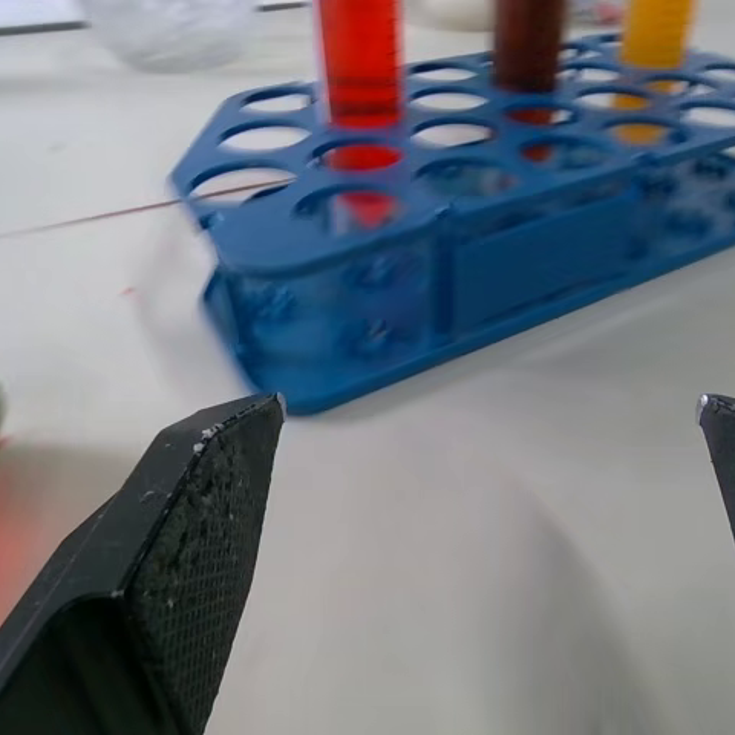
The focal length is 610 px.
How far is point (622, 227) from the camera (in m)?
0.190
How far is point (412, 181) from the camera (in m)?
0.169
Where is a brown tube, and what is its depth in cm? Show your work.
Position in the image: (529, 23)
Endpoints: (495, 43), (560, 47)
Span in pixels = sqrt((560 - 495)^2 + (47 - 43)^2) = 65 px
Actual span: about 2.4 cm
Depth = focal length * actual span / span in pixels = 610 * 2.4 / 65 = 22.5 cm
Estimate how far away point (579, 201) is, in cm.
17.7
